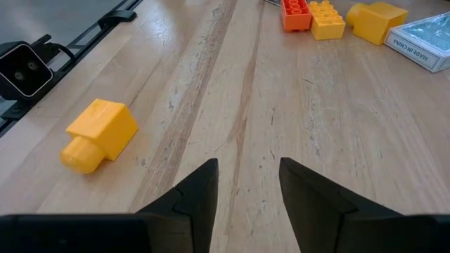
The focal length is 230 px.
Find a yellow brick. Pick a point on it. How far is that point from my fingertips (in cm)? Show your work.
Where the fingertips would meet: at (248, 167), depth ≈ 10.9 cm
Yellow brick: at (328, 24), depth ≈ 27.0 cm
Forward = object depth − fingertip depth = 27.0 − 10.9 = 16.1 cm
Right of the fingertips ≈ 11.1 cm
Down from the fingertips ≈ -14.2 cm
Total distance = √(forward² + right² + down²) = √(16.1² + 11.1² + (-14.2)²) = 24.2 cm
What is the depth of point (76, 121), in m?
0.177
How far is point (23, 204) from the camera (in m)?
0.169
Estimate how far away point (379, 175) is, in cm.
16.1
